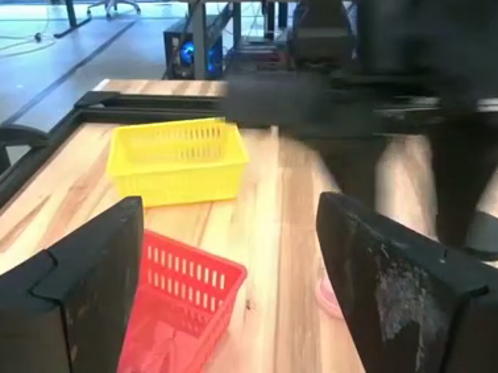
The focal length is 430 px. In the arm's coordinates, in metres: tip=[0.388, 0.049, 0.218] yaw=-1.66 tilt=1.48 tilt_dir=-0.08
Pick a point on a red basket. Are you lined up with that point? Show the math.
Red basket: pixel (189, 281)
Where the gripper would land, going straight down: below the picture
Gap right in the picture ≈ -0.030 m
Gap up in the picture ≈ 0.177 m
Picture right, in the arm's axes = (cos(yaw), sin(yaw)) = (cos(-1.66), sin(-1.66)) = (-0.089, -0.996)
Picture up, in the arm's axes = (-sin(yaw), cos(yaw)) = (0.996, -0.089)
Move = gap right · picture right + gap up · picture up = -0.030 · (-0.089, -0.996) + 0.177 · (0.996, -0.089) = (0.179, 0.014) m
Goal = tip + move = (0.388, 0.049) + (0.179, 0.014) = (0.567, 0.063) m
Length of the move = √(0.179² + 0.014²) = 0.180 m
Lined up (within 0.02 m)? 0.180 ≥ 0.02, so no
